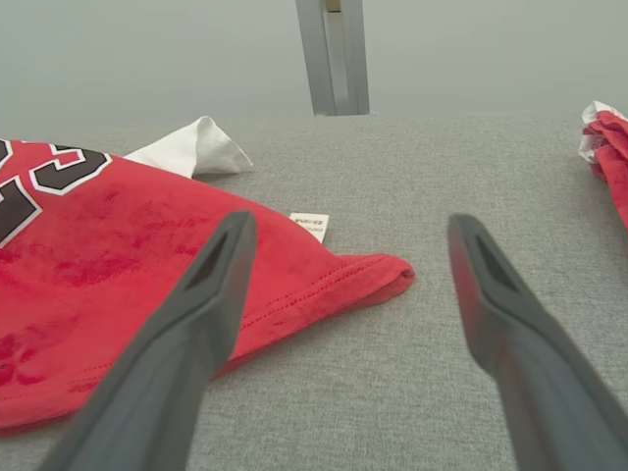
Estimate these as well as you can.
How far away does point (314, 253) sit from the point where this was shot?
About 24.7 cm.
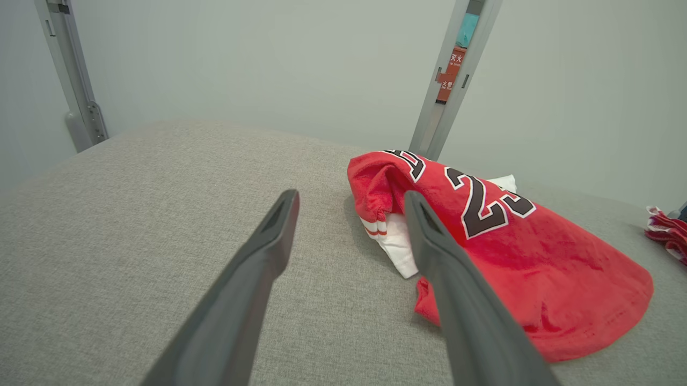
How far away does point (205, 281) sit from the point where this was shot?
About 20.8 cm.
